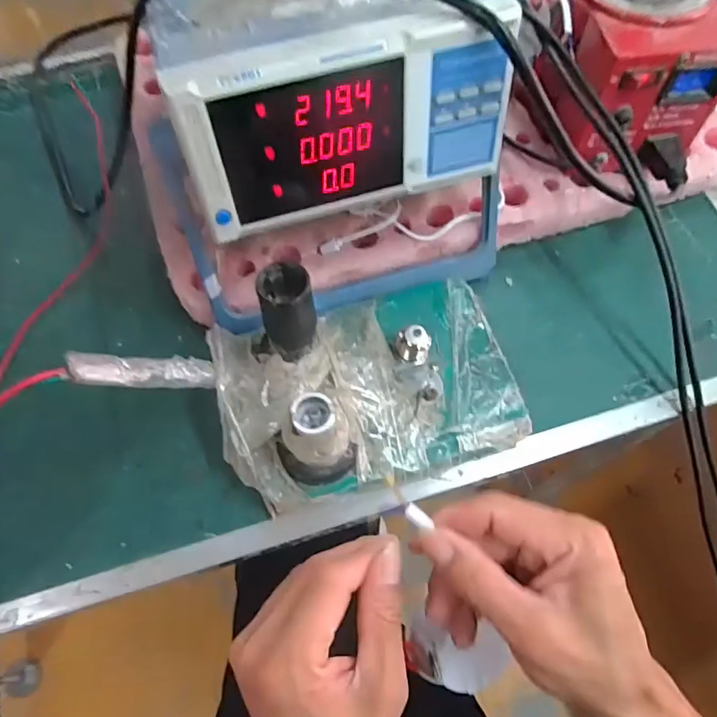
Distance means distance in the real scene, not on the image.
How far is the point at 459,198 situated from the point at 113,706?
1.103m

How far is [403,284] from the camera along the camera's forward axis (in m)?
0.452

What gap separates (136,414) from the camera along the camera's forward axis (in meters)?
0.408

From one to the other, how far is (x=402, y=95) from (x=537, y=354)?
229mm

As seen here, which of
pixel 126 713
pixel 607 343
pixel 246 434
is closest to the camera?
pixel 246 434

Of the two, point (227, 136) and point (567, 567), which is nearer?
point (567, 567)

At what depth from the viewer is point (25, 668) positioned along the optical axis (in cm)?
93.5

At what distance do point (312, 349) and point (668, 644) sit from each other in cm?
92.8

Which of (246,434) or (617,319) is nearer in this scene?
(246,434)

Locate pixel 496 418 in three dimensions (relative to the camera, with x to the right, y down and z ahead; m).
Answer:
(0.107, 0.050, 0.388)

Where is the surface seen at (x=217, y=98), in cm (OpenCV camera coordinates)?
(-7.8, -13.9, 30.1)

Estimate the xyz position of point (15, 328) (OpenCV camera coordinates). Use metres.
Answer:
(-0.306, -0.023, 0.446)

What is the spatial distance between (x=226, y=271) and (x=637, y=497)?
87.8cm

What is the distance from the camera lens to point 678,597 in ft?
2.799

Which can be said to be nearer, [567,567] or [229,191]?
[567,567]

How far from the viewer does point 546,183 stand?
1.587ft

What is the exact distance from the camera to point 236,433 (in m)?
0.361

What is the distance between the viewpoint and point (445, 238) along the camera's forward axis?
45.9cm

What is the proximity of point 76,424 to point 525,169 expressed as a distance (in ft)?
1.478

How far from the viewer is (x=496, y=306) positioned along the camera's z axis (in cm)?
46.3

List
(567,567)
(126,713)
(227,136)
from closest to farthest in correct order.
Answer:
1. (567,567)
2. (227,136)
3. (126,713)

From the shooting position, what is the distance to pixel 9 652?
3.113 ft

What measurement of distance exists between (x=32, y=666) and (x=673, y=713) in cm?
120.6
